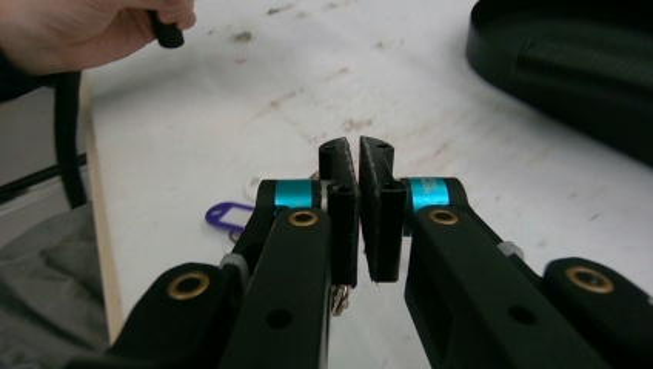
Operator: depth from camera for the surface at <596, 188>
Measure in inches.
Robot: 7.0 inches
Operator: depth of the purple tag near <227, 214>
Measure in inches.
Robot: 8.0 inches
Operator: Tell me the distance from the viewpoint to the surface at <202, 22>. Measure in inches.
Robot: 16.4 inches
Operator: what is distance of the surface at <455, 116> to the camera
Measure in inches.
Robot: 9.1 inches
